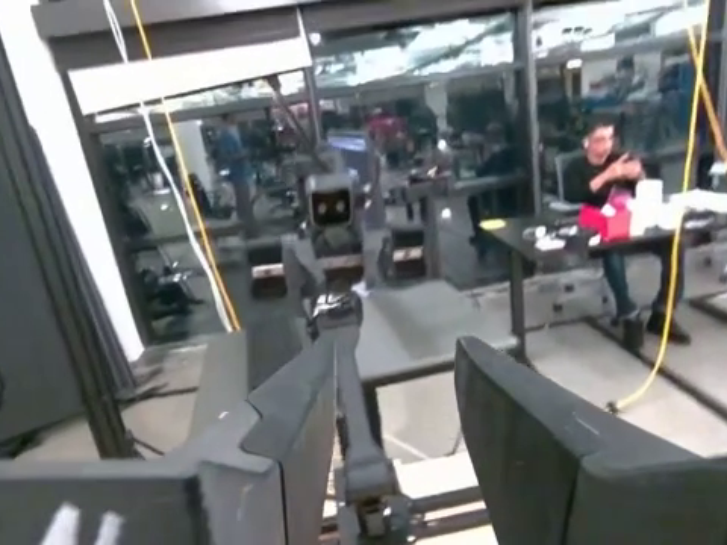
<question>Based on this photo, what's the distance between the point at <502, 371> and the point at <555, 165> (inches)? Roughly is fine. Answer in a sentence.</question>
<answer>From the point at <502, 371> to the point at <555, 165> it is 155 in.</answer>
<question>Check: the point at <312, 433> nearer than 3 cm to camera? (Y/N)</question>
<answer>N</answer>
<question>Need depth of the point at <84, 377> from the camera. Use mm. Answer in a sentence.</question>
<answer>The point at <84, 377> lies at roughly 664 mm from the camera.</answer>
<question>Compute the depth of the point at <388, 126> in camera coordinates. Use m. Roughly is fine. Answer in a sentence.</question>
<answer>The depth of the point at <388, 126> is 3.93 m.</answer>
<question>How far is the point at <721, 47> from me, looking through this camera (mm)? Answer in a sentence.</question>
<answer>In this image, the depth of the point at <721, 47> is roughly 3849 mm.</answer>
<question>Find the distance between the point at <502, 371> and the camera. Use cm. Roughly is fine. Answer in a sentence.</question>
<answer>The point at <502, 371> is at a depth of 9 cm.</answer>
